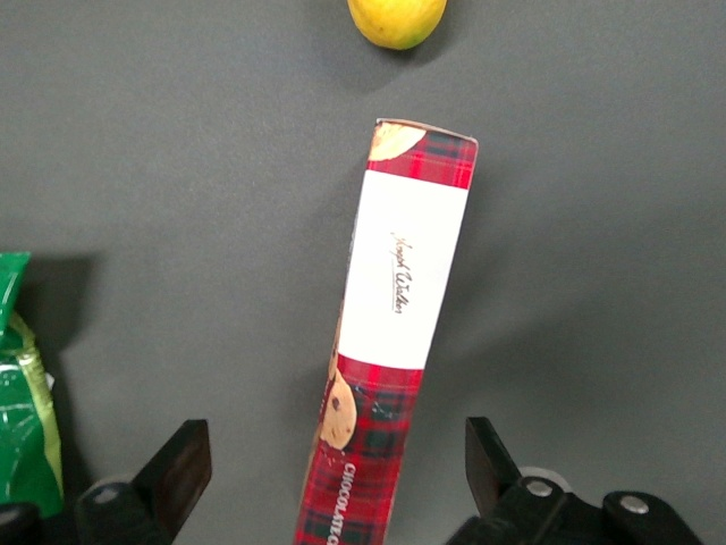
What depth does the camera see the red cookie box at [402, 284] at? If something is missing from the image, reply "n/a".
About 17.0 centimeters.

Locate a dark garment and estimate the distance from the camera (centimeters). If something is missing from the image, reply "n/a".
n/a

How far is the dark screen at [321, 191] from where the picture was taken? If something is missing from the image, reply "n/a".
n/a

